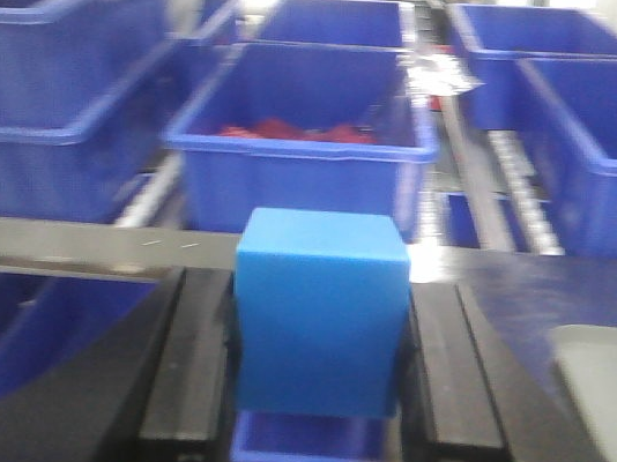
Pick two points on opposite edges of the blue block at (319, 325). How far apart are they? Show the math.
True size ≈ 4.6 cm
Edges: (314, 413), (326, 213)
Apparent size = √((326 - 314)² + (413 - 213)²) = 200 px
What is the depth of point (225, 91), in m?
1.00
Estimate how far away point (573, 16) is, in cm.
145.3
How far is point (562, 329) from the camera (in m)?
0.59
